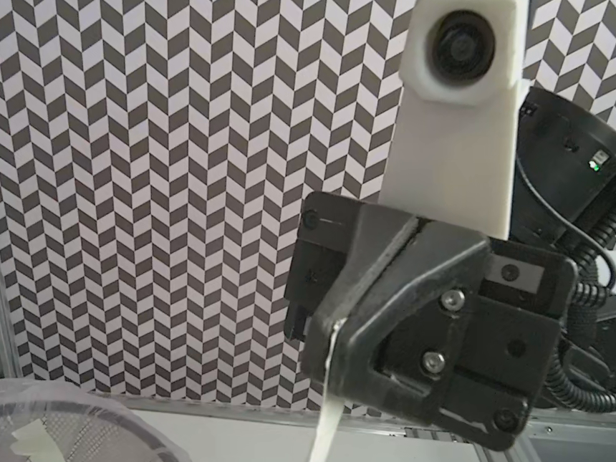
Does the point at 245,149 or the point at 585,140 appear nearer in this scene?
the point at 585,140

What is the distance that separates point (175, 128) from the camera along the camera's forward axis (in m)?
0.582

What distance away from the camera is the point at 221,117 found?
1.919ft

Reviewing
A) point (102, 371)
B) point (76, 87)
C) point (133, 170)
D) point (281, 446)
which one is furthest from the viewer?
point (102, 371)

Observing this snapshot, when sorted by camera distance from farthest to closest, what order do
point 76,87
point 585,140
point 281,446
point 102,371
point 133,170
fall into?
1. point 102,371
2. point 281,446
3. point 133,170
4. point 76,87
5. point 585,140

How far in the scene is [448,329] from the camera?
0.560ft

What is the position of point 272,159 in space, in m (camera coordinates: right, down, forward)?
(-0.047, -0.083, 0.614)

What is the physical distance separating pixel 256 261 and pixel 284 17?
29.4cm

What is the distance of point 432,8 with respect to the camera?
170 millimetres

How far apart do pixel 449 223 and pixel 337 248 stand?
43 mm

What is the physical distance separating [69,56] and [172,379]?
1.544 feet

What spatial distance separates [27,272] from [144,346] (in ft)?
0.659

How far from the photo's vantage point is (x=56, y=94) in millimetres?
543

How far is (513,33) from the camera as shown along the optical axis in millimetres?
163

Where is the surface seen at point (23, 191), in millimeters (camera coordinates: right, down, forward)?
(-374, -47, 583)

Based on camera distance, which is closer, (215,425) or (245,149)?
(245,149)

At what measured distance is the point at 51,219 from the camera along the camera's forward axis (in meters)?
0.606

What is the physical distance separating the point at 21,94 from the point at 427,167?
0.538 m

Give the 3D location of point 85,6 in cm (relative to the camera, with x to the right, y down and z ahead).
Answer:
(-24.8, -23.4, 51.2)

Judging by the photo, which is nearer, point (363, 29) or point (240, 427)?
point (363, 29)

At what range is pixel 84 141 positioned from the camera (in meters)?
0.571

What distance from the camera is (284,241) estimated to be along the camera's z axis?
0.665 metres

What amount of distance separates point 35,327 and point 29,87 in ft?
1.122
